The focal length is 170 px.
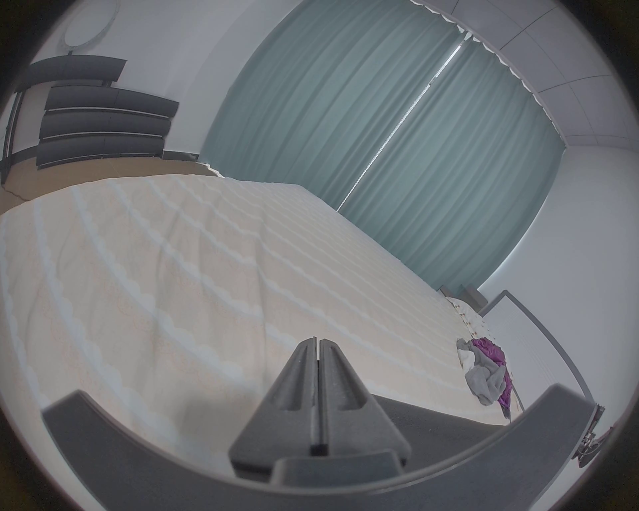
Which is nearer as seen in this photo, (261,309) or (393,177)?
(261,309)

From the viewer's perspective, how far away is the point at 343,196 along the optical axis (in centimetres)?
146.6

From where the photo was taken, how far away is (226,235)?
0.959ft

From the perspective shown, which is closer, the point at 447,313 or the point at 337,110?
the point at 447,313

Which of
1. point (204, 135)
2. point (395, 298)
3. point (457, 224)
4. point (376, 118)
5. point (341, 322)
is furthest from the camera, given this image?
point (204, 135)

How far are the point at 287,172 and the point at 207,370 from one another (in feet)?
5.447

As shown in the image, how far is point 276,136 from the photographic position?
142.4 cm

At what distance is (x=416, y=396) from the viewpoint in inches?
9.18

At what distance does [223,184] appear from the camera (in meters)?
0.448

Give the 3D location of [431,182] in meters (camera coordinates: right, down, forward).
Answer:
(0.964, -0.633, 1.256)

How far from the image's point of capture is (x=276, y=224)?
1.465ft

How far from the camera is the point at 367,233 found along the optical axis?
1.522 m

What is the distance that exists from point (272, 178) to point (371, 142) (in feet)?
3.157

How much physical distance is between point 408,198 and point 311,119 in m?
1.122

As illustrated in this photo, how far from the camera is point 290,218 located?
1.798 feet

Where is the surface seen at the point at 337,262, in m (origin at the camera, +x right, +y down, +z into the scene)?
(0.052, 0.018, 0.487)

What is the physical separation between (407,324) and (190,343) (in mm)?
498

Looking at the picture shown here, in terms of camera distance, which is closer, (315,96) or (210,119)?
(315,96)

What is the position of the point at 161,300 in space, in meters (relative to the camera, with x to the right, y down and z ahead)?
(-0.168, 0.048, 0.142)

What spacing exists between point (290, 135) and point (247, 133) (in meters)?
0.497

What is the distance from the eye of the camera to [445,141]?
1.097m

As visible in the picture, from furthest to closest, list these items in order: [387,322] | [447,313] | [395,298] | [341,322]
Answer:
[447,313] > [395,298] > [387,322] > [341,322]

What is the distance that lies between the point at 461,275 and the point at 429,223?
2.358 ft
